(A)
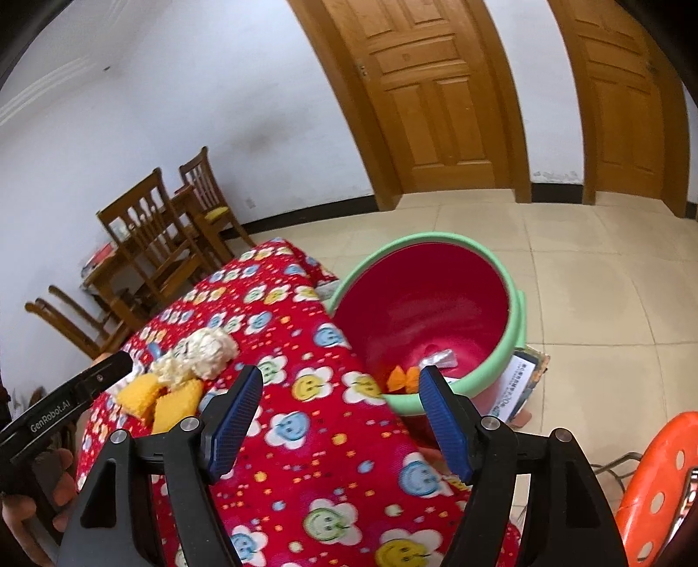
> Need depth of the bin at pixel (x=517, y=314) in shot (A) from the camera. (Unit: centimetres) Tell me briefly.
Maybe 22.7 centimeters.
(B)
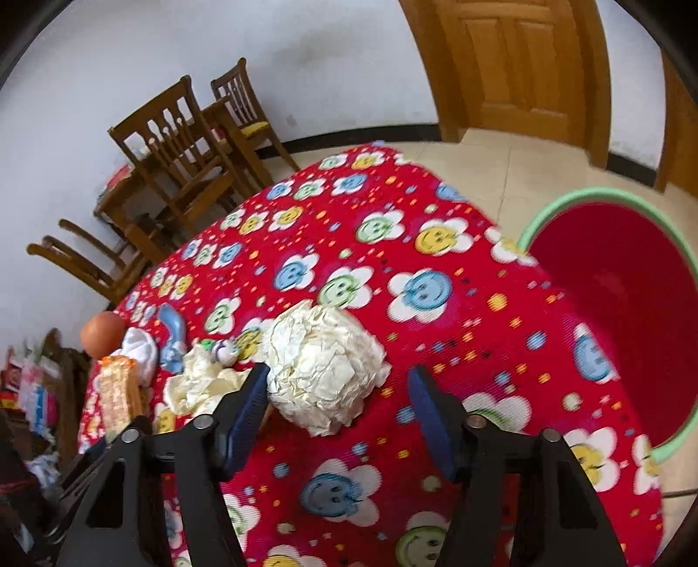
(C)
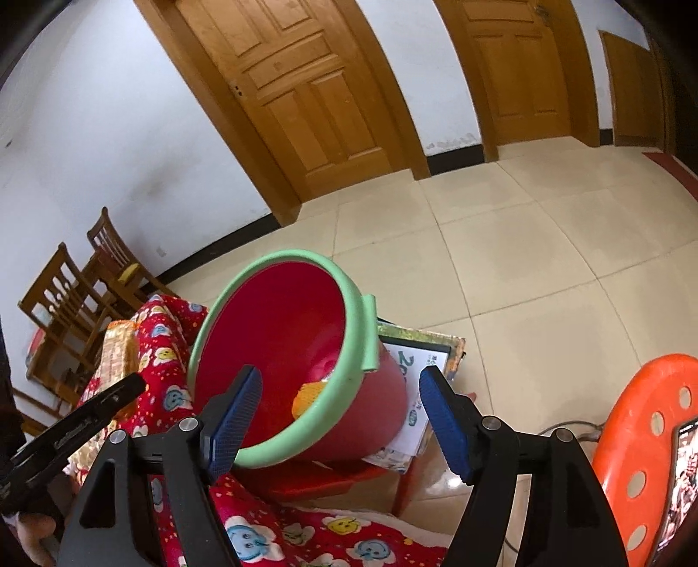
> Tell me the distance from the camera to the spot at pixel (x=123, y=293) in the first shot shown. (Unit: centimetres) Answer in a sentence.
The camera is 153.0 centimeters from the spot at pixel (x=123, y=293) in the first shot shown.
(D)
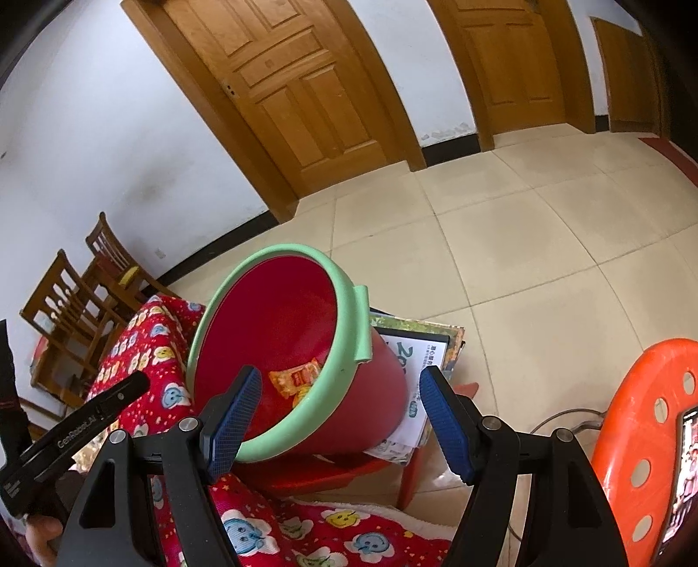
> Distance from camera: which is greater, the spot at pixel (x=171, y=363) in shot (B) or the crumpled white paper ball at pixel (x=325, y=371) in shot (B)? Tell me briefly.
Farther: the spot at pixel (x=171, y=363) in shot (B)
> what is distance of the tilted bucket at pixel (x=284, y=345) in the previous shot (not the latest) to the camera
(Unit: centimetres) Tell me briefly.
42.5 centimeters, roughly.
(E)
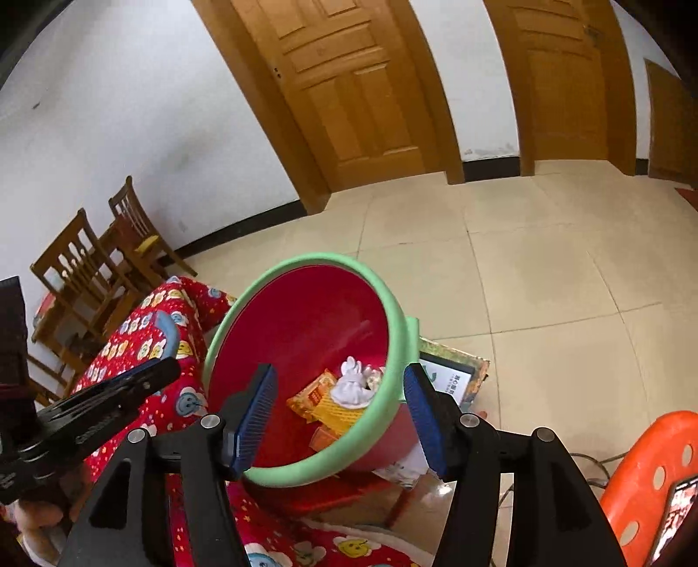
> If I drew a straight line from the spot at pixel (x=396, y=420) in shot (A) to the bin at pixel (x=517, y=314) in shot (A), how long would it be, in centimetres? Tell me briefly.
I'd say 16.0 centimeters.
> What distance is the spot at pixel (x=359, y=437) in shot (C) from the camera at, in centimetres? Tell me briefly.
Roughly 30.1 centimeters from the viewpoint.
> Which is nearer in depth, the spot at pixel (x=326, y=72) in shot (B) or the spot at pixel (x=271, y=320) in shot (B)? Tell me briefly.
It's the spot at pixel (x=271, y=320) in shot (B).
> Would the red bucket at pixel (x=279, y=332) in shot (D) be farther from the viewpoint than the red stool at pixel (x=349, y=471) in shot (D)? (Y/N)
Y
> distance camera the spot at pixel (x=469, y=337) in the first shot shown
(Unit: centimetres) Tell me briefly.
Estimated at 44.5 centimeters.
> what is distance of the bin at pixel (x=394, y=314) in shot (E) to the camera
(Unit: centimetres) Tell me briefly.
21.8 centimeters, roughly.
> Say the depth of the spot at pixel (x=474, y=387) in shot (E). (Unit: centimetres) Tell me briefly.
About 37.9 centimeters from the camera.
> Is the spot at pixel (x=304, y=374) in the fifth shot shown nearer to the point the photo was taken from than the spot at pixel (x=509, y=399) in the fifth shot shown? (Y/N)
Y
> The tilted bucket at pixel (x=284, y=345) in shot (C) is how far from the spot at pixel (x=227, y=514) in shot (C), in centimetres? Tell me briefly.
It's about 31.3 centimeters.
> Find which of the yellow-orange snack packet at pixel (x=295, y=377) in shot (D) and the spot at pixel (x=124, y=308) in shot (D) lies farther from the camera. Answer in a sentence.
The spot at pixel (x=124, y=308) in shot (D) is the more distant one.
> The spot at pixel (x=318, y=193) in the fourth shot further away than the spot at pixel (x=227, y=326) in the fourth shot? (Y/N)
Y
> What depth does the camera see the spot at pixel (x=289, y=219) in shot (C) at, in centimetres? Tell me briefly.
About 166.3 centimeters from the camera.
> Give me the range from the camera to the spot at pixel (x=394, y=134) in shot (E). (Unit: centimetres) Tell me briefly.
136.4 centimeters, roughly.
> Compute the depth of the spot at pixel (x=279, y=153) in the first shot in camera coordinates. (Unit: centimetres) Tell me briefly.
Depth: 167.5 centimeters.
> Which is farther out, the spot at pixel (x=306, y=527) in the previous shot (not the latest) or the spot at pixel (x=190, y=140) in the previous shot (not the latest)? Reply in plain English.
Probably the spot at pixel (x=190, y=140) in the previous shot (not the latest).
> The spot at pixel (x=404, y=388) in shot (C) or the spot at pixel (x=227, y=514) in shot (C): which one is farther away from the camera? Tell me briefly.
The spot at pixel (x=404, y=388) in shot (C) is farther.
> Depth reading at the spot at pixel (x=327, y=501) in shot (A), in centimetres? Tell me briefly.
Roughly 14.3 centimeters from the viewpoint.
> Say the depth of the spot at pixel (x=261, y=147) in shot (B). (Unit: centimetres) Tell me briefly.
206.0 centimeters or so.
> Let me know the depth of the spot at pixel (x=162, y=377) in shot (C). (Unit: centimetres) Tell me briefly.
I'd say 23.8 centimeters.
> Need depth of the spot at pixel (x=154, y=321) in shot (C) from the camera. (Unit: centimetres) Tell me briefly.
That's 35.3 centimeters.
